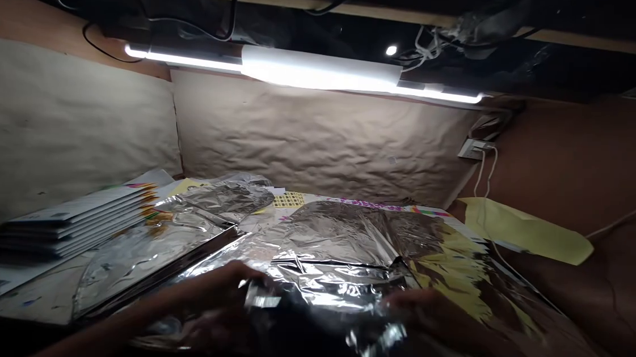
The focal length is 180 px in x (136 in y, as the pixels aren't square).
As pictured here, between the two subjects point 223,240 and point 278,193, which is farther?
point 278,193

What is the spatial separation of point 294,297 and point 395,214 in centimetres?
55.0

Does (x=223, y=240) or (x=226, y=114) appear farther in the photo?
(x=226, y=114)

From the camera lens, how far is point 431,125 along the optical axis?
0.625 meters

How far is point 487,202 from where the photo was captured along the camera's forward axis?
1.887 ft

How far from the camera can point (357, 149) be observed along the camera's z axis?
685mm

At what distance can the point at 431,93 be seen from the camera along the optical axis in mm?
413

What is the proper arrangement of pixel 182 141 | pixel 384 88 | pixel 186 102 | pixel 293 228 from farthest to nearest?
pixel 182 141, pixel 186 102, pixel 293 228, pixel 384 88

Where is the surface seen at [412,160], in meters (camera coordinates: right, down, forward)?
(0.372, -0.094, 0.708)

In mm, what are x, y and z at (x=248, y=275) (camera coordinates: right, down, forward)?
(-105, 193, 273)

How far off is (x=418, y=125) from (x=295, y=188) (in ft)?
1.885

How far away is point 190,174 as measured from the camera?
0.785 metres

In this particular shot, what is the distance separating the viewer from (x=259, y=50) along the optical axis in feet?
1.253

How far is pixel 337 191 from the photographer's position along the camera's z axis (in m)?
0.783

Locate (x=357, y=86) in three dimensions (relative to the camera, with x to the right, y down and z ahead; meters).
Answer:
(0.099, -0.305, 0.433)

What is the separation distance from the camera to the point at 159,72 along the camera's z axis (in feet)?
1.714

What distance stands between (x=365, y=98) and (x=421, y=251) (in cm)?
65.2

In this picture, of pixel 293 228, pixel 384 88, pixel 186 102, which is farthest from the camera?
pixel 186 102

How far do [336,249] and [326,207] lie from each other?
0.840 feet

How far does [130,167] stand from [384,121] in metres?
0.848

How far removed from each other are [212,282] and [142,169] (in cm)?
59.7

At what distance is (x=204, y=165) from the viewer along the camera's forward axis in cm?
75.8

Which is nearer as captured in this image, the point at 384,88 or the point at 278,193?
the point at 384,88
